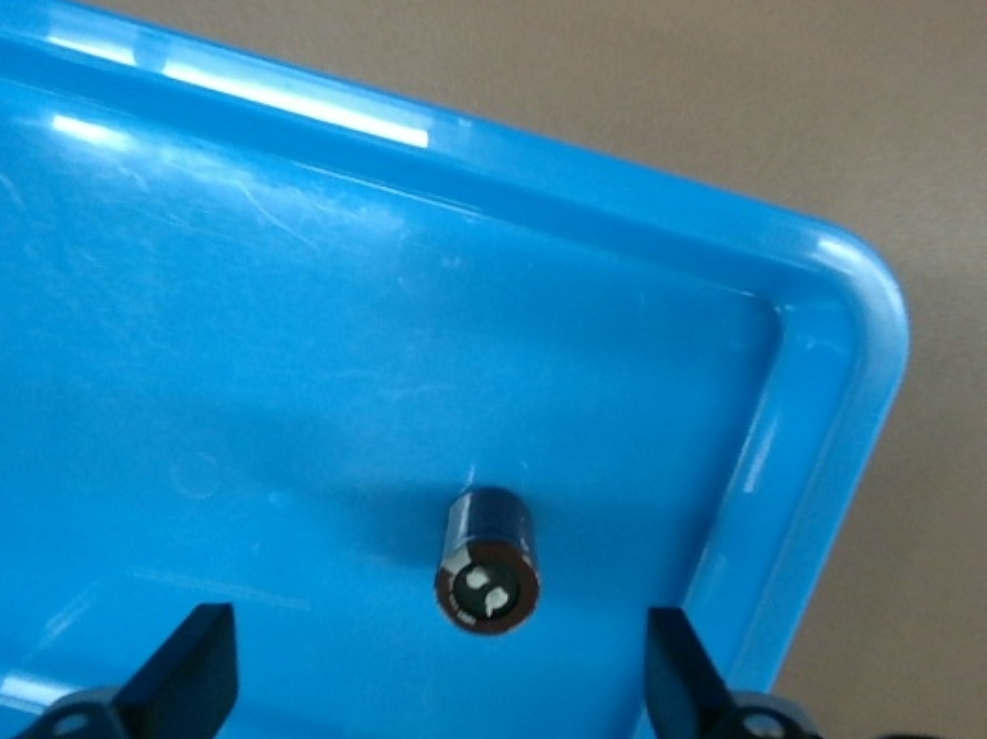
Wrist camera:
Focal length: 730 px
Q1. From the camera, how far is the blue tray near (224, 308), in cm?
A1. About 23 cm.

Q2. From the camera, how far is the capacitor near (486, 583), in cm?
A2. About 20 cm.

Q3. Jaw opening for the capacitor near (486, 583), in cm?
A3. 3 cm or so.

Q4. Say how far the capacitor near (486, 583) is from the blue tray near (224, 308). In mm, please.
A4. About 118 mm apart.

